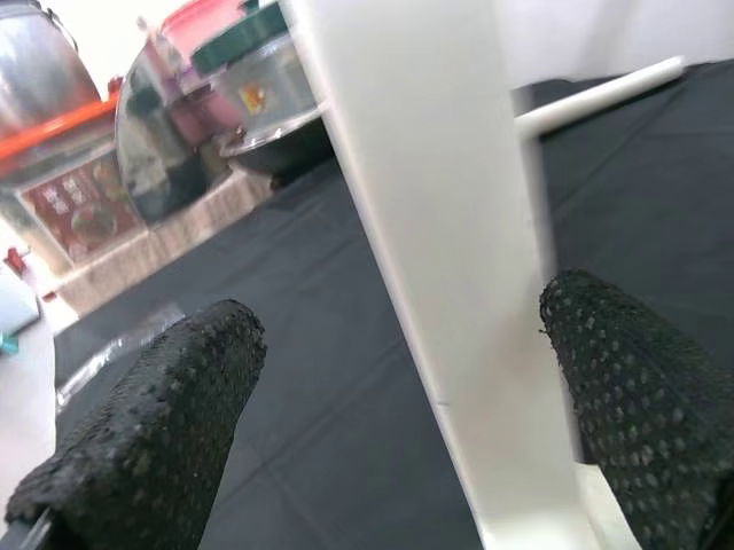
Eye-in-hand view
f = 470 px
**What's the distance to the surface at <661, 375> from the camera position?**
63 millimetres

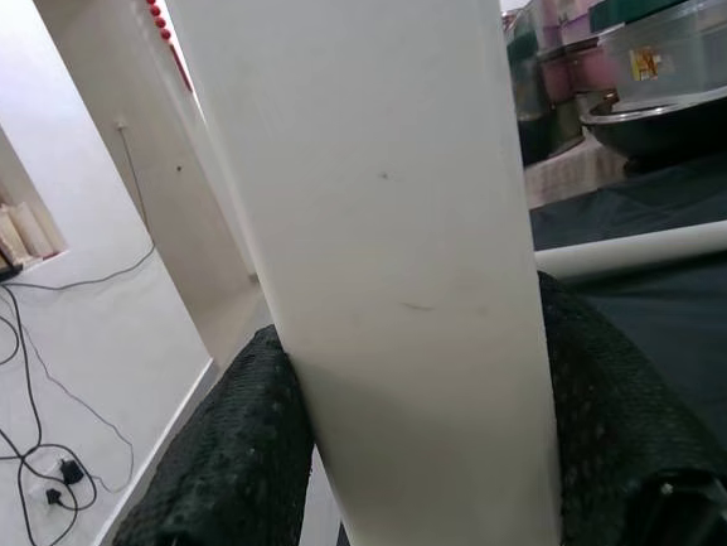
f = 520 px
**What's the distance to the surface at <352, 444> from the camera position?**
80 millimetres

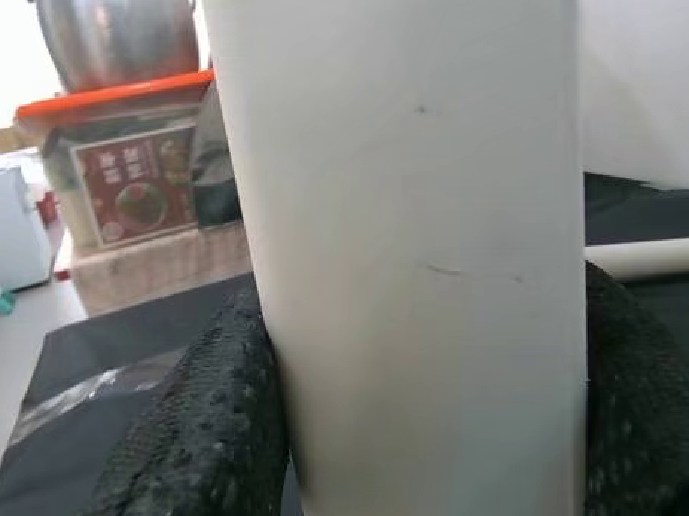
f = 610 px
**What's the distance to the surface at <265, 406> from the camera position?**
72 millimetres

